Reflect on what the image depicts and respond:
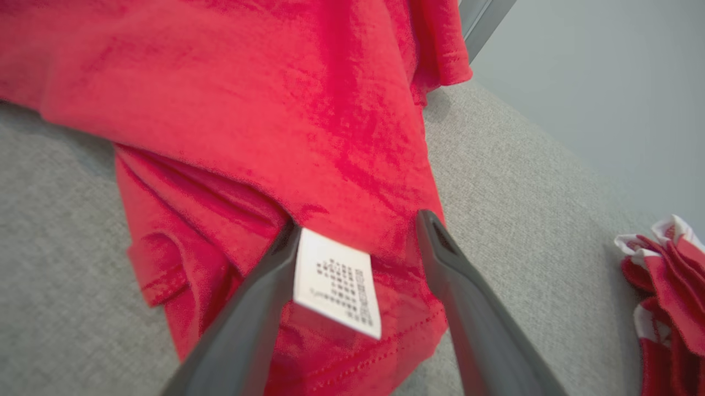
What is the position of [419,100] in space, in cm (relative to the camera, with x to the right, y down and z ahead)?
(4.5, -6.3, 17.9)

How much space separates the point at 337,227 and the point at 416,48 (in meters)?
0.127

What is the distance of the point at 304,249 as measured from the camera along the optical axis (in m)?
0.089

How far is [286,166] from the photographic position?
10.5 cm

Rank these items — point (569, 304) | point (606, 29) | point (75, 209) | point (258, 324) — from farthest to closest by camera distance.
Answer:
point (606, 29) → point (569, 304) → point (75, 209) → point (258, 324)

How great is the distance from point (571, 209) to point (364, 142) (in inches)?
6.66

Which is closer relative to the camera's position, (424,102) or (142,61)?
(142,61)

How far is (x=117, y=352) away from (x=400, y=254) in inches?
3.83

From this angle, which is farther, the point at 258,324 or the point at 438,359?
the point at 438,359

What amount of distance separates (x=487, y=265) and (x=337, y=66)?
12.3 cm

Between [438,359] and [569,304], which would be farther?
[569,304]

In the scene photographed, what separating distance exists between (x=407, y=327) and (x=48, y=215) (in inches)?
5.20

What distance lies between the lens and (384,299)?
0.103 metres

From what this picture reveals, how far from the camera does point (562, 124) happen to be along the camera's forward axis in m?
0.485

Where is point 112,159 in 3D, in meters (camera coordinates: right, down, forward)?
(-0.093, -0.015, 0.102)

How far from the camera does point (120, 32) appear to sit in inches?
4.07

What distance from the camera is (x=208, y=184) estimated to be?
0.097 meters

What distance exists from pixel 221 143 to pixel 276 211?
0.032 metres

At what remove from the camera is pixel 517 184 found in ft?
0.590

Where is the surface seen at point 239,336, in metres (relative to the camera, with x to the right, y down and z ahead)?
(-0.026, 0.032, 0.061)

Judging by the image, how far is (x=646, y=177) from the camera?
461 mm

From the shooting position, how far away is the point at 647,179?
0.461 m

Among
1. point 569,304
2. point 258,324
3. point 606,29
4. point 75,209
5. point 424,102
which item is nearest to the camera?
point 258,324
